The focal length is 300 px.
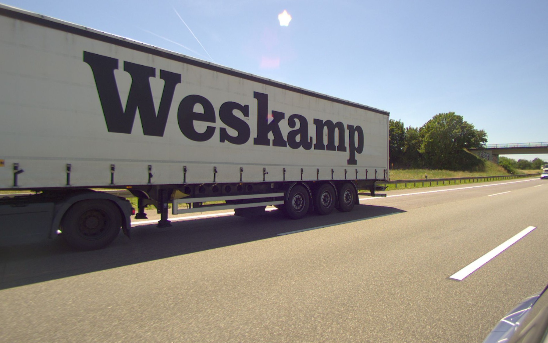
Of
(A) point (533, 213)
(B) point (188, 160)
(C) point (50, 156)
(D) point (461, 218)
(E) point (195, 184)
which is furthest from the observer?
(A) point (533, 213)

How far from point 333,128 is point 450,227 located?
15.1 ft

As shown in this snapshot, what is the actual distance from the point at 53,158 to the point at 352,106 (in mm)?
9418

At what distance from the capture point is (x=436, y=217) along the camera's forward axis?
985cm

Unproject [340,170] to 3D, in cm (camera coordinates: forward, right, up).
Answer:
(1088, 239, 4)

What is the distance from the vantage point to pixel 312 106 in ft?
32.5

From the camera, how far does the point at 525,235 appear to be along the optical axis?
7160 millimetres

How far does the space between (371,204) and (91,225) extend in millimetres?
10889

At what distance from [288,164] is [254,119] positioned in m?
1.74

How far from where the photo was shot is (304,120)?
31.8 ft

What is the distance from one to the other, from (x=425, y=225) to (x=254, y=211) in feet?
15.7

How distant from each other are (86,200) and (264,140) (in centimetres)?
452

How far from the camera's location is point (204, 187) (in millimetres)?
8132

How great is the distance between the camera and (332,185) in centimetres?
1067

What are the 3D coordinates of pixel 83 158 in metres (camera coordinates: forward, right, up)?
(5.48, -3.49, 0.23)

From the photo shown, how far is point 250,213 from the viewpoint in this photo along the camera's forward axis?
8.85 metres

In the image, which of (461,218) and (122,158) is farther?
(461,218)

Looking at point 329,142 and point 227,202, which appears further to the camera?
point 329,142

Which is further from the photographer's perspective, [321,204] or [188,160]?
[321,204]

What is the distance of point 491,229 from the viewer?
7.84 meters

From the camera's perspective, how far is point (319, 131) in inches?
400

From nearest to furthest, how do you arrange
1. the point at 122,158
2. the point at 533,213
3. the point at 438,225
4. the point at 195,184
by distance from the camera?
1. the point at 122,158
2. the point at 195,184
3. the point at 438,225
4. the point at 533,213

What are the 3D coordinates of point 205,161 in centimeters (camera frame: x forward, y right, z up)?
(720, -163, 23)
